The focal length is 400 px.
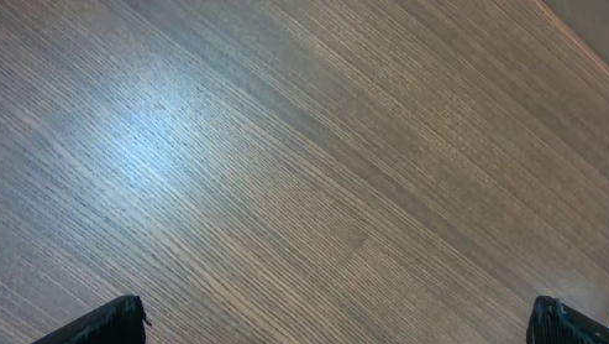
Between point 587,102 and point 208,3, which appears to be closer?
point 208,3

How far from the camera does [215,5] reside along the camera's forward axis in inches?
12.07

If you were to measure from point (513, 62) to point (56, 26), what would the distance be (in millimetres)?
354

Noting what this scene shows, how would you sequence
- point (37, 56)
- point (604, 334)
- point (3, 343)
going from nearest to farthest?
point (604, 334) → point (3, 343) → point (37, 56)

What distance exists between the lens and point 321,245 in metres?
0.281

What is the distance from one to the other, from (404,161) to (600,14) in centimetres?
22.4

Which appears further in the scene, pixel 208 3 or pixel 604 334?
pixel 208 3

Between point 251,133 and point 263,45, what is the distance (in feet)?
0.228

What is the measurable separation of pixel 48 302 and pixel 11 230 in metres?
0.049

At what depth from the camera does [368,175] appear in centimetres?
29.6

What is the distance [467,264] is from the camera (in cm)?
29.3

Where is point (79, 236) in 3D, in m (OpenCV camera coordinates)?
(-0.139, 0.041, 0.262)

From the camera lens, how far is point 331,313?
27.3 centimetres

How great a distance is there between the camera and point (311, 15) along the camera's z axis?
31.7 cm

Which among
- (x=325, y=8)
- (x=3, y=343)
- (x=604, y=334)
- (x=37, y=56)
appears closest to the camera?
(x=604, y=334)

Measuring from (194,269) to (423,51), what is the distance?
9.50 inches

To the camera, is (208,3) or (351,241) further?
(208,3)

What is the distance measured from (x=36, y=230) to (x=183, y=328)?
0.108 m

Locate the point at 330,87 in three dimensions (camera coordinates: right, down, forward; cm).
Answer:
(2.0, -6.5, 30.6)

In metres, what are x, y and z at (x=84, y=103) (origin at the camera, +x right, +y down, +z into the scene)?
(-0.145, -0.045, 0.279)

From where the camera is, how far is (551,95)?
0.335 metres

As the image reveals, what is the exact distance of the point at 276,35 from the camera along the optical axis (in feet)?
1.013

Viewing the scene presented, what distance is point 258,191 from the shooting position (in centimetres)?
28.3
